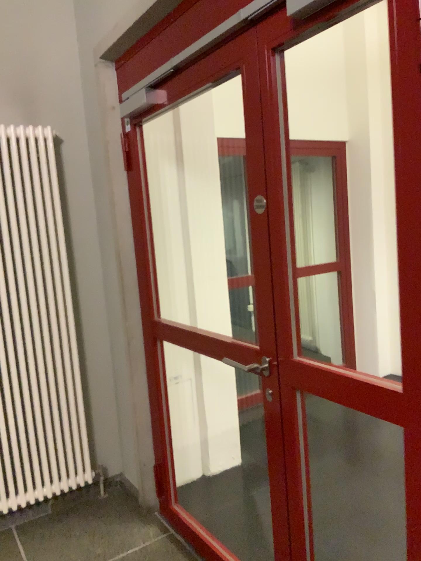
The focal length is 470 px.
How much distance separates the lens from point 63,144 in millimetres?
2637

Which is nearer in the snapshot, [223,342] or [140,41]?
[223,342]

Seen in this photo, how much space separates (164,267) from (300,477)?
1.47m

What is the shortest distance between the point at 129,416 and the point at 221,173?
5.74 feet

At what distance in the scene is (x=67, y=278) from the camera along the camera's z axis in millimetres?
2666

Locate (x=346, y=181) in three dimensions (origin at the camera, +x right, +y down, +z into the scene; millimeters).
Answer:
(1249, -844, 4297)

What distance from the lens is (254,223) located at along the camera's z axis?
152cm

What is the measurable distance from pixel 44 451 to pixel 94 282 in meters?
0.95

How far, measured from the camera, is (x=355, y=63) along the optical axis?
4062 mm

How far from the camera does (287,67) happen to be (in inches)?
161

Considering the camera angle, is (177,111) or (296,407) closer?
(296,407)

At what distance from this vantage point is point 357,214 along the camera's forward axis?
4355 millimetres

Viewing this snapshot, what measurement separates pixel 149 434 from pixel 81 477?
520 millimetres

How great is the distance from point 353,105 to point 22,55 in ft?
9.20

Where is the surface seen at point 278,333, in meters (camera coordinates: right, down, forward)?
(0.22, 0.19, 1.53)

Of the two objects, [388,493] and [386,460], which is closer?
[388,493]

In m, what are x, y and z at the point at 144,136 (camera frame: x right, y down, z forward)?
(-0.36, -0.76, 2.59)

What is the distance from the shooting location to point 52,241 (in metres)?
2.49

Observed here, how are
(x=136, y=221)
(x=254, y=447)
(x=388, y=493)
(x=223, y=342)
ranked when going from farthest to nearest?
(x=254, y=447)
(x=388, y=493)
(x=136, y=221)
(x=223, y=342)

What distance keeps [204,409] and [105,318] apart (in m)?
0.82

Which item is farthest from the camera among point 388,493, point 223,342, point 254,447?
point 254,447

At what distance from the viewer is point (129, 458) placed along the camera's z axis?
9.14 feet

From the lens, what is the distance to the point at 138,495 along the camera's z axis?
2.65 m
